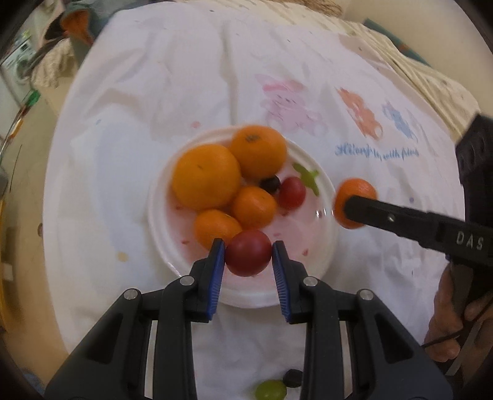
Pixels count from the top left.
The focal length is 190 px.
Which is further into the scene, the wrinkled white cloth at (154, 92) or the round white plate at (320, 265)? wrinkled white cloth
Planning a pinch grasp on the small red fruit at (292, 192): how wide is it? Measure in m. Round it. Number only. 0.03
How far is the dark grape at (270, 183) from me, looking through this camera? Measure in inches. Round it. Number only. 8
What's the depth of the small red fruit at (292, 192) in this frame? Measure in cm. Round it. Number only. 20
